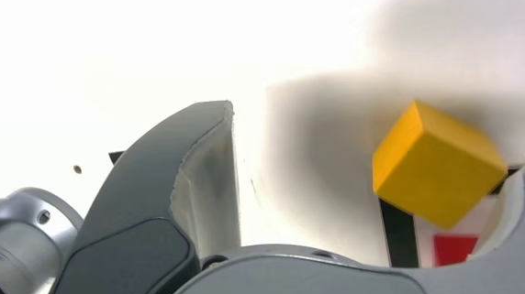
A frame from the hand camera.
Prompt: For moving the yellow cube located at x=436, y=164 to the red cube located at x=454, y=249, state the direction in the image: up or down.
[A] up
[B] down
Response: B

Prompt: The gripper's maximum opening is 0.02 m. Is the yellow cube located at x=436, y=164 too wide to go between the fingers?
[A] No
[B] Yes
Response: B

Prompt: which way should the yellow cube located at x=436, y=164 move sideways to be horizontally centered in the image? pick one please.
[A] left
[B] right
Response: A

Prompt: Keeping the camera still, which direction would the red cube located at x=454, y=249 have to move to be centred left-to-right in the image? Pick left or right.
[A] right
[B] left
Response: B

